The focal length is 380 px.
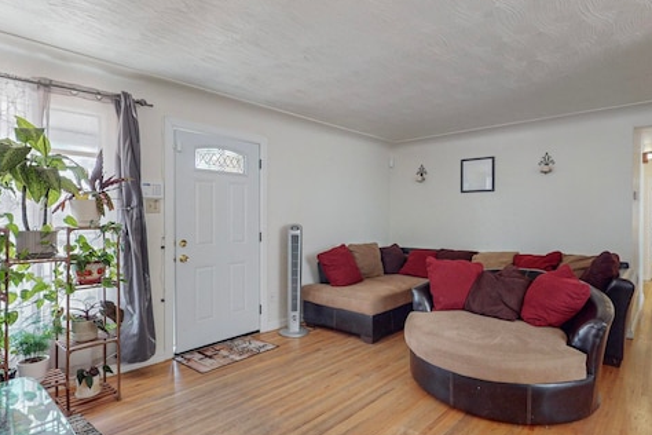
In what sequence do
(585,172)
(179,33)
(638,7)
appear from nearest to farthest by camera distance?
(638,7)
(179,33)
(585,172)

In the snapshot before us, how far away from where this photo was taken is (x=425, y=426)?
224 cm

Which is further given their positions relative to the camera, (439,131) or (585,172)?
(439,131)

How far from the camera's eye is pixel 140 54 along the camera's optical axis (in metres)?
2.83

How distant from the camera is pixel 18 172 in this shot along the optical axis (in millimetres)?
2314

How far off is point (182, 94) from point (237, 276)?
182cm

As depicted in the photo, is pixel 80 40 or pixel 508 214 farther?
pixel 508 214

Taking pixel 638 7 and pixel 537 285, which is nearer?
pixel 638 7

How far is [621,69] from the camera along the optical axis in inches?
105

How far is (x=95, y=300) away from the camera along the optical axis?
3.15 meters

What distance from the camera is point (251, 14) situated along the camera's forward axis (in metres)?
2.20

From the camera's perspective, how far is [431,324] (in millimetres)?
2741

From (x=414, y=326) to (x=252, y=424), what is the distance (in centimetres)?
129

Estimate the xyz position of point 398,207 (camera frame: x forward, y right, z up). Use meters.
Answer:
(5.88, 1.18, 0.16)

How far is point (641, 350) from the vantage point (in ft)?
10.7

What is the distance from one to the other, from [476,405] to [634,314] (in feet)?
10.00

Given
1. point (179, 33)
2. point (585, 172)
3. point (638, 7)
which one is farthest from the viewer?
point (585, 172)

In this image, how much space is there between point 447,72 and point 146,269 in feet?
9.43

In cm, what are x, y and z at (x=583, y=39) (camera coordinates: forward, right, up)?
(224, 167, 115)

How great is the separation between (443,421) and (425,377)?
38 centimetres

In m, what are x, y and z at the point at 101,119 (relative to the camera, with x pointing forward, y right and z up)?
(3.17, -1.72, 0.77)

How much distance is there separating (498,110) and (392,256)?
2.34 m

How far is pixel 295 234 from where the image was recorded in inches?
164
